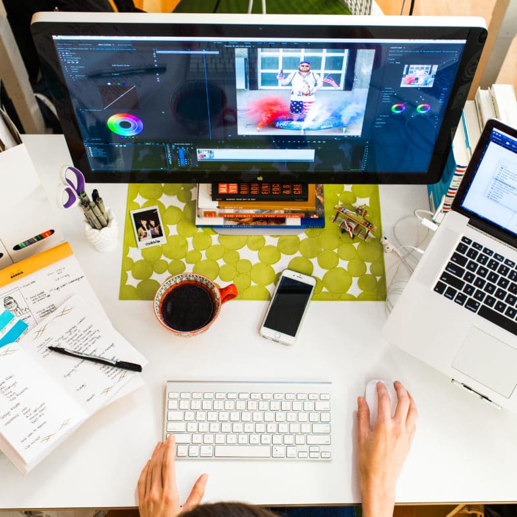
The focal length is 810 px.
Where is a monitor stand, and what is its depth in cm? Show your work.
Pixel: (260, 231)
Edges: (214, 231), (306, 229)
Apparent span = √((306 - 214)² + (231 - 229)²) = 92 px
Actual span ≈ 17.2 cm
Distance from the camera = focal length × actual span / apparent span = 810 × 17.2 / 92 = 151.4 cm
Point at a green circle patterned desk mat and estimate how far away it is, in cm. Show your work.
Pixel: (254, 252)
Edges: (125, 244), (382, 254)
Apparent span = √((382 - 125)² + (254 - 244)²) = 257 px
Actual span ≈ 47.4 cm
Distance from the camera = focal length × actual span / apparent span = 810 × 47.4 / 257 = 149.4 cm
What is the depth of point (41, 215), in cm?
136.2
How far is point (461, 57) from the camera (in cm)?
122.7
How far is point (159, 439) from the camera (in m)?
1.323
